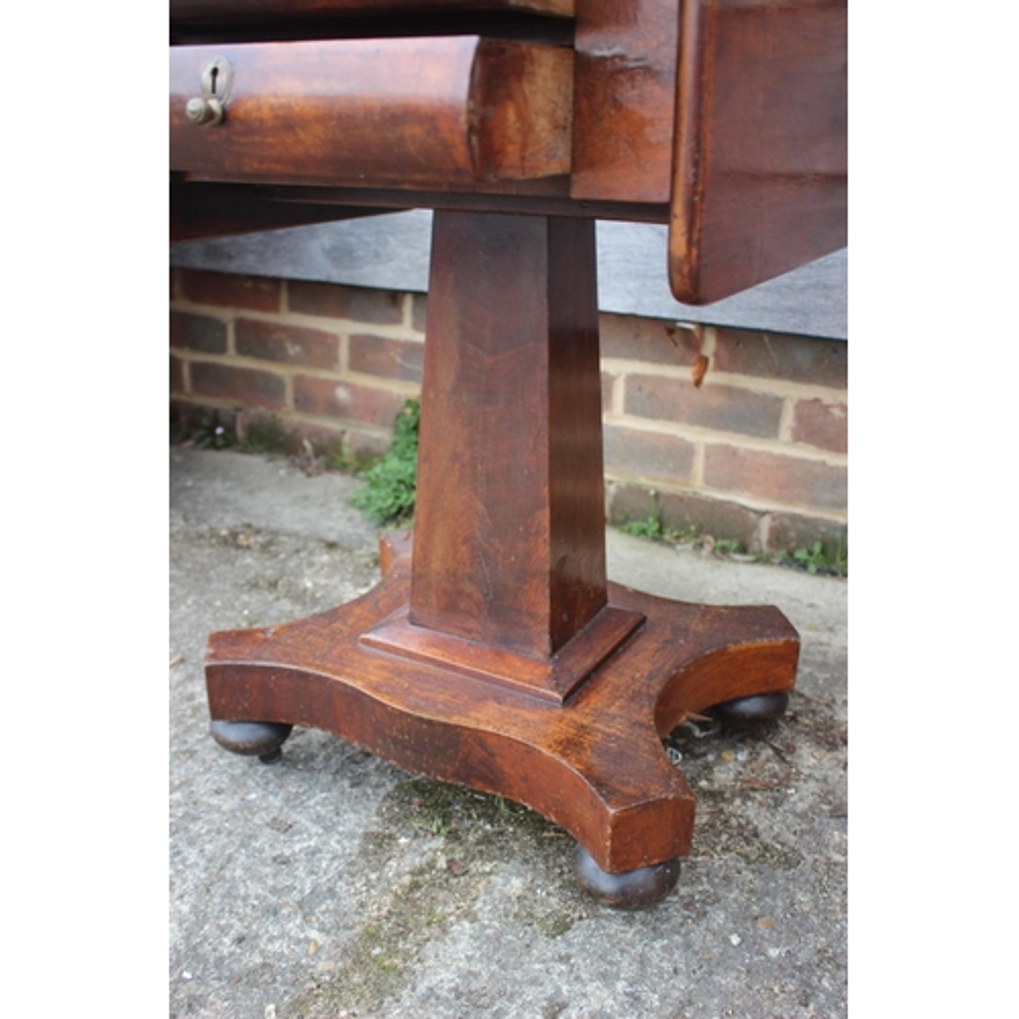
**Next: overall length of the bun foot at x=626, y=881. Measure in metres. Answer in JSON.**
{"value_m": 0.08}

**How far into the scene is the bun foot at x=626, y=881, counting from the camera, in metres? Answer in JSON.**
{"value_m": 1.37}

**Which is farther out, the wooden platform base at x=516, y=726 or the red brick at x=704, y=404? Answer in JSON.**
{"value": "red brick"}

